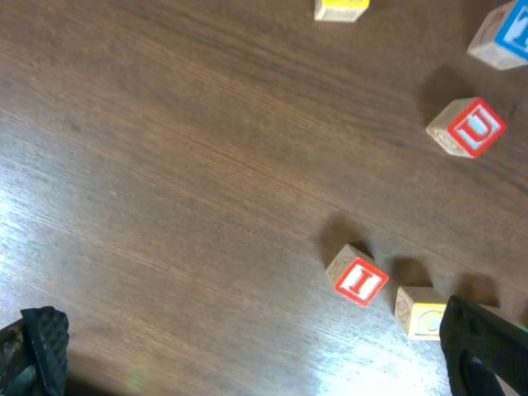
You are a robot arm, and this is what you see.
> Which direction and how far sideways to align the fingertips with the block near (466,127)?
Right by 5.9 inches.
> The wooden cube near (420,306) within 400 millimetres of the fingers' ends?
Yep.
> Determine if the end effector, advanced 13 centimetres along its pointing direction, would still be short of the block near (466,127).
Yep.
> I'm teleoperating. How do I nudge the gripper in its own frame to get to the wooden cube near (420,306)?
Right by 5.2 inches / down by 4.6 inches / forward by 5.2 inches.
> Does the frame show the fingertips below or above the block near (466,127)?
Below.
